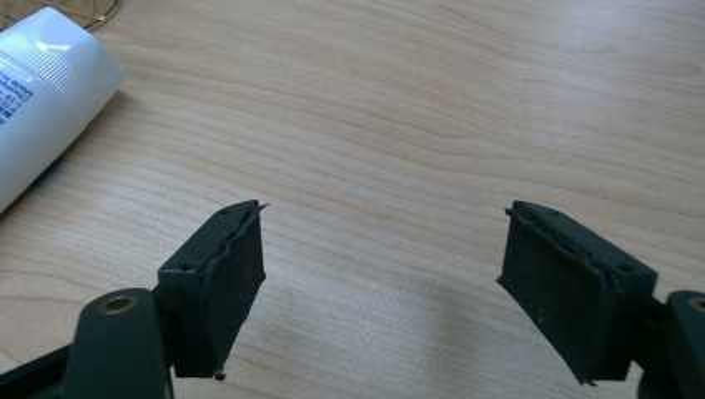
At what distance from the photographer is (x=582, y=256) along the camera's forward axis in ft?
0.223

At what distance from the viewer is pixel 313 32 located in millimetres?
195

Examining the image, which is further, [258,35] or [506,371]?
[258,35]

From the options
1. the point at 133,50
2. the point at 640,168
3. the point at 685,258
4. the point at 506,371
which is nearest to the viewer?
the point at 506,371

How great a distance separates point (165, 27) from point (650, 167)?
9.70 inches

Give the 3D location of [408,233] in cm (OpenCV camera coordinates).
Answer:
(2.1, 1.3, 13.5)

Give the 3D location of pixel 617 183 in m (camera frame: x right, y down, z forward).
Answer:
(0.111, -0.006, 0.150)

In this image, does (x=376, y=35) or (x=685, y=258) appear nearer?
(x=685, y=258)

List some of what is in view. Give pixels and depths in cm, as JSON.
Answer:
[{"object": "toothpaste cap", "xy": [59, 50], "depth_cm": 13.1}]

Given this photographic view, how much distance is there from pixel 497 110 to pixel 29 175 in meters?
0.194

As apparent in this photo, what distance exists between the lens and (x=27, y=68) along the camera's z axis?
125 millimetres

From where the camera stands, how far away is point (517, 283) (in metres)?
0.090

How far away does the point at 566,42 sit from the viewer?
0.197m

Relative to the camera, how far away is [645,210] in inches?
5.67

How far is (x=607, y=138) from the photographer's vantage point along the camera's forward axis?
0.534 feet

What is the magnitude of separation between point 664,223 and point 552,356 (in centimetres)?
7.6

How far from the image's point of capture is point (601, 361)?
0.066 meters

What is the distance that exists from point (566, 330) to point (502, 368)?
47mm
